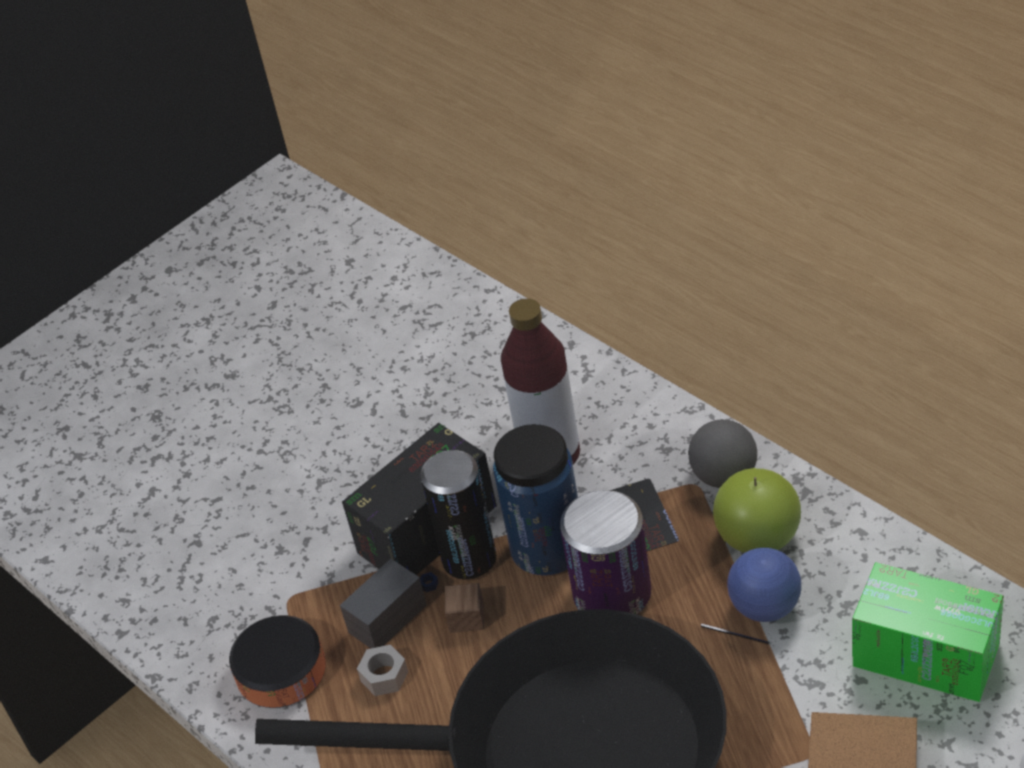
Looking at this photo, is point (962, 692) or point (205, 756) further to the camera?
point (205, 756)

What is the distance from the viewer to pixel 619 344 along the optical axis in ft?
9.527

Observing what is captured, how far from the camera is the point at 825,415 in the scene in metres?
2.749

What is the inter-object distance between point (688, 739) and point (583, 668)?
12.2 centimetres

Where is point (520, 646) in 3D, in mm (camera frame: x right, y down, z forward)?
(8, 236, 1720)

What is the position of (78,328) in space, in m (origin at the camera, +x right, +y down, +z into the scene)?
(-0.486, -0.062, 2.147)

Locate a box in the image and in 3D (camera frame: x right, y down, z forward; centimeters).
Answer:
(402, 505), at (-10.3, 11.4, 179.3)

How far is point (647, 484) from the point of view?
1876 millimetres

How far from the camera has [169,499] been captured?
1.948 metres

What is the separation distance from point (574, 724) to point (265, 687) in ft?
0.922

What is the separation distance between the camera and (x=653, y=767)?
64.91 inches

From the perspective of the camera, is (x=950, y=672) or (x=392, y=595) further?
(x=392, y=595)

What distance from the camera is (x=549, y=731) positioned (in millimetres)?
1688

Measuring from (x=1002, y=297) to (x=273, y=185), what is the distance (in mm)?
1180

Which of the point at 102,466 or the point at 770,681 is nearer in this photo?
the point at 770,681

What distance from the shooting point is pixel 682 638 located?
1688mm

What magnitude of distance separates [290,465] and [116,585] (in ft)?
0.701

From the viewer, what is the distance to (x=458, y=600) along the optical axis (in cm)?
176.7
